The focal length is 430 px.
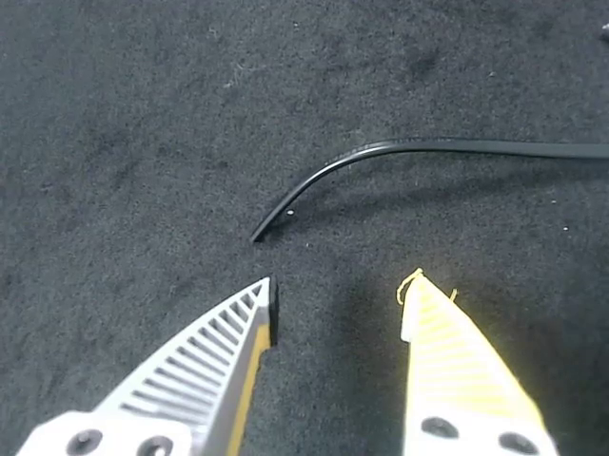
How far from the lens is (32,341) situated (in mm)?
168

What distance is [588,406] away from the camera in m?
0.127

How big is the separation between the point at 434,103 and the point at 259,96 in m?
0.068

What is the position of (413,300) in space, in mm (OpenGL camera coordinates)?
(32, -21, -116)

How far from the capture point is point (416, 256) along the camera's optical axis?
0.147 metres

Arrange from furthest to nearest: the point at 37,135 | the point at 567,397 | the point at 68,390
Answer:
the point at 37,135 > the point at 68,390 > the point at 567,397

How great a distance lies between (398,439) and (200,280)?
0.279 ft

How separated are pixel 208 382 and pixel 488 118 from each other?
0.420ft

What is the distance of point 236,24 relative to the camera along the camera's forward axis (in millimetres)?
186

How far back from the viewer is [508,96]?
153 mm

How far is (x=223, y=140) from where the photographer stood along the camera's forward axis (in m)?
0.174

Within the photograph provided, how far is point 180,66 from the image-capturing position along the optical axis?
0.186 meters

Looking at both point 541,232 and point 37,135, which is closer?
point 541,232

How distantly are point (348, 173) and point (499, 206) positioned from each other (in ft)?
0.171

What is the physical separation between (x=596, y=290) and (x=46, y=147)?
21.6 centimetres

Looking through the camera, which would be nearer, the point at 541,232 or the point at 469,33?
the point at 541,232

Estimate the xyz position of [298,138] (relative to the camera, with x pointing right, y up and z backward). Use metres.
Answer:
(0.002, 0.033, -0.167)

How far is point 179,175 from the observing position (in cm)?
17.4

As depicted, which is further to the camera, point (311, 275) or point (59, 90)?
point (59, 90)

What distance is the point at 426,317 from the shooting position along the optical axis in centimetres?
10.8

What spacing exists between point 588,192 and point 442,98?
5.7 cm

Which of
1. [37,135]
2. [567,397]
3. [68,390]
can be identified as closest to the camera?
[567,397]

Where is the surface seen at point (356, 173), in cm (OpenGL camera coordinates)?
(2.3, 1.8, -15.9)
